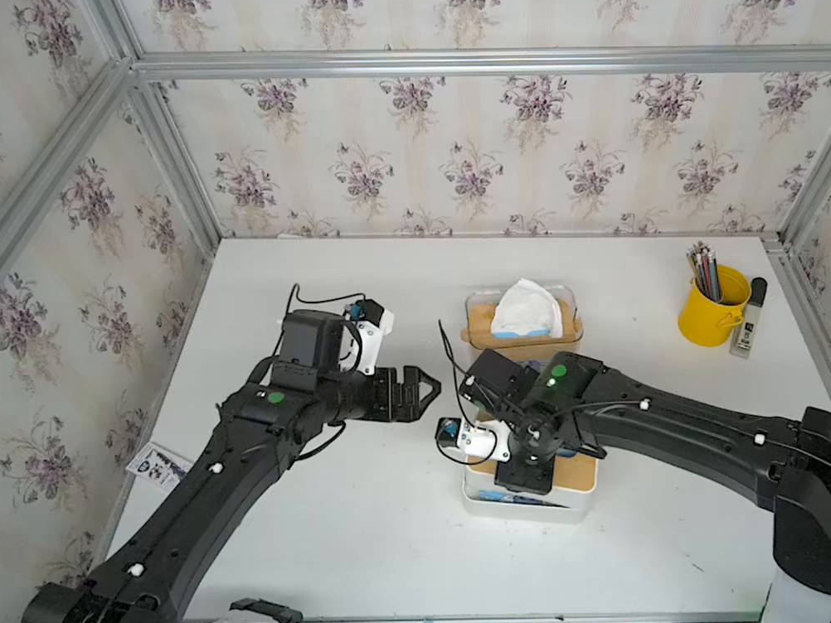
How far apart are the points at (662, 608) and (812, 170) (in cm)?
84.0
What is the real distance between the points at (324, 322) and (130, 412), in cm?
55.9
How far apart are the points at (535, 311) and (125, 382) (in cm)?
66.8
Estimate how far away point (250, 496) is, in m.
0.525
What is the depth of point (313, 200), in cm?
120.9
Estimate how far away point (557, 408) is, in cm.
56.9
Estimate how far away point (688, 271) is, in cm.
99.3
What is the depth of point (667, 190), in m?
1.197
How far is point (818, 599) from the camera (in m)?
0.539
